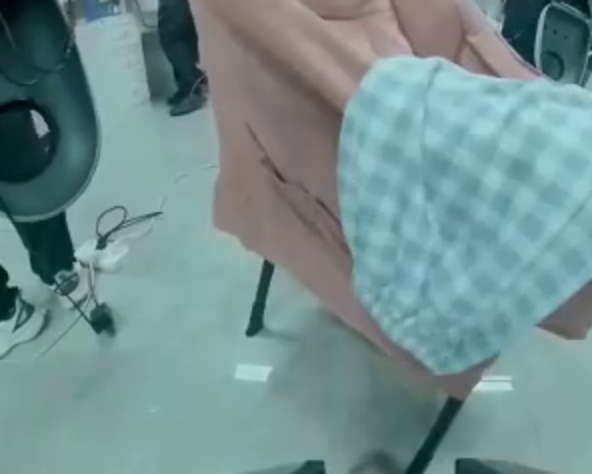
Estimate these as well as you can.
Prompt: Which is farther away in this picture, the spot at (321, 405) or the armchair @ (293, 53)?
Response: spot at (321, 405)

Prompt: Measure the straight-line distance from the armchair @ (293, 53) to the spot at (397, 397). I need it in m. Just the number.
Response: 0.640

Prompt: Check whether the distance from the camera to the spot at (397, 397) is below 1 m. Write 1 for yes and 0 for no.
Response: 1

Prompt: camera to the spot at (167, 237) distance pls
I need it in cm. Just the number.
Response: 108.2

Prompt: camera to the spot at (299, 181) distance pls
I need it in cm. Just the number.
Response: 32.7

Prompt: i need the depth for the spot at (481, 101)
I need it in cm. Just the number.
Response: 15.4

